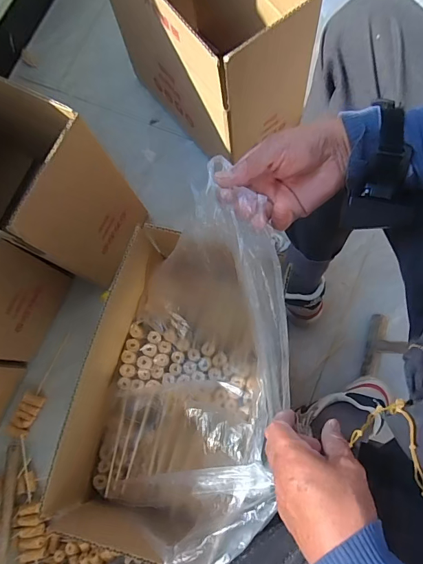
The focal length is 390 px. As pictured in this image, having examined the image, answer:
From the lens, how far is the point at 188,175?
3.077ft

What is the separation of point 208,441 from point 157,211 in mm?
554

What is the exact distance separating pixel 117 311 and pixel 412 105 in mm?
440

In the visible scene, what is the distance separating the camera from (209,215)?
1.363 ft

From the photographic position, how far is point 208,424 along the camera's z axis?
448mm

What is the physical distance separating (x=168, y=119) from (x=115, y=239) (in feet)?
1.11

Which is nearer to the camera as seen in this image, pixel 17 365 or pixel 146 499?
pixel 146 499

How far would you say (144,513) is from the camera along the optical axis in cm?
48.2

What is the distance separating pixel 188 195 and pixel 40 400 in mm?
528

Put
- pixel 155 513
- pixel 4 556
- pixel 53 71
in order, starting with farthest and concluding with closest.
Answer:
pixel 53 71 → pixel 4 556 → pixel 155 513

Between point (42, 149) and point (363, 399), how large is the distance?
2.672 feet

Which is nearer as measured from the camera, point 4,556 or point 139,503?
point 139,503

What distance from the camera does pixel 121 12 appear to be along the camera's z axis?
0.80 m

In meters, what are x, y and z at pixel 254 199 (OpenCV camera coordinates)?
(0.041, -0.068, 0.346)

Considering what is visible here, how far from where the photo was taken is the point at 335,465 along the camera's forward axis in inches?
11.41

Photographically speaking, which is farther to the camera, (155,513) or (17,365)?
(17,365)

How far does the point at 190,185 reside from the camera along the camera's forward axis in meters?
0.93

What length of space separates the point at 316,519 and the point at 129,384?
1.126 feet

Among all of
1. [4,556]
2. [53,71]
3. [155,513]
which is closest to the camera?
[155,513]

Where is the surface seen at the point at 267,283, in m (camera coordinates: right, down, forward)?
(0.057, 0.005, 0.371)

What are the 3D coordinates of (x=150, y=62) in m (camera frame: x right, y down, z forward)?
(-0.106, -0.422, 0.843)

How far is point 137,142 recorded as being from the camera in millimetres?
929

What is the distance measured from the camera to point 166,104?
3.000ft
